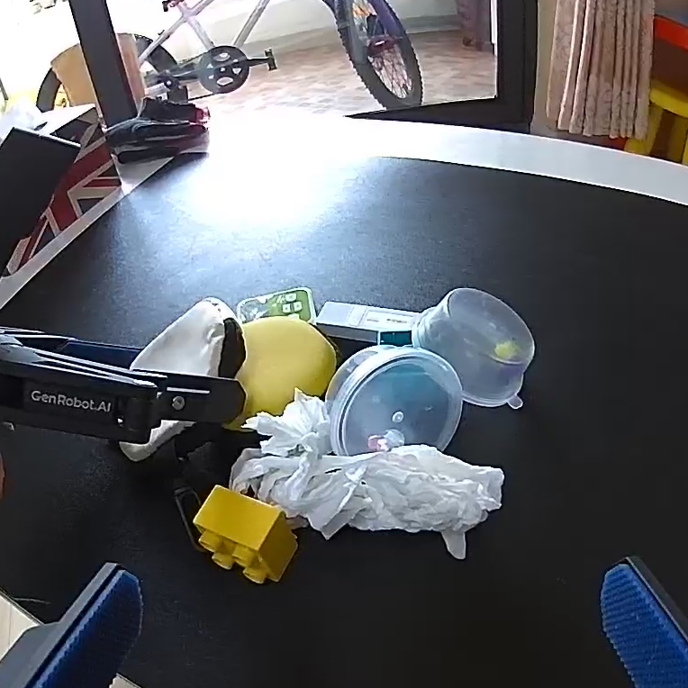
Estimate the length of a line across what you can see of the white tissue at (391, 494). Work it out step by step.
Physical span ≈ 8.9 cm
Endpoints: (261, 444), (472, 526)
Apparent span = √((472 − 261)² + (526 − 444)²) = 226 px
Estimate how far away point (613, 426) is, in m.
0.250
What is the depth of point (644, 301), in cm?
30.7
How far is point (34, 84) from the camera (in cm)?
215.4
